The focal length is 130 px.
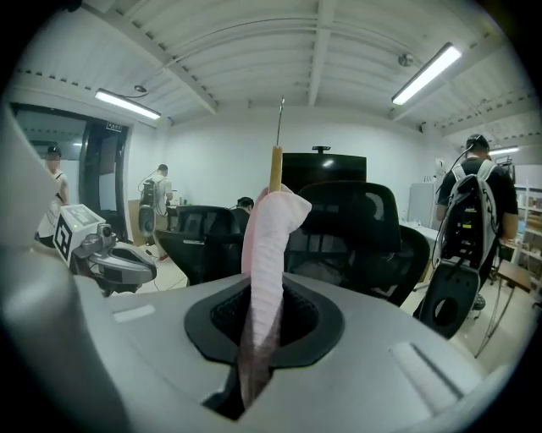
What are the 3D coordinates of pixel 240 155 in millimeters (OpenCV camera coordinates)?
(-541, -1040, 2161)

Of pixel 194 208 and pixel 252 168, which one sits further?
pixel 252 168

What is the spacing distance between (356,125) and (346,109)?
14.05 inches

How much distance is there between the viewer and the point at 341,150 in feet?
6.117

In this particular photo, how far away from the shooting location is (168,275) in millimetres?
1460

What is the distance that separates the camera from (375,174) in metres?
1.802

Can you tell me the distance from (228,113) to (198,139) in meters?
0.805

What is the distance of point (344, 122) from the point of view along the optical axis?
1.777 meters

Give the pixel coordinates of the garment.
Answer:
[266, 246]

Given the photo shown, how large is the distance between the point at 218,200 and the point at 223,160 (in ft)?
2.488

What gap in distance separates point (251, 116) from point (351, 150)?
1.890 m

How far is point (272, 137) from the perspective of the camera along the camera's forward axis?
2.031 metres

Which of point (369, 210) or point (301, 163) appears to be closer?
point (369, 210)

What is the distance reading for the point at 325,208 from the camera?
369mm

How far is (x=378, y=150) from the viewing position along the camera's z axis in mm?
1729

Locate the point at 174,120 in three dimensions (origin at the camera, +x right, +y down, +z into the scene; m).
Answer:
(-2.326, -2.259, 2.280)

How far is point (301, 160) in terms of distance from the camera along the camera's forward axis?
1618 mm

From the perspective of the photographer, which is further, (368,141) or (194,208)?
(368,141)
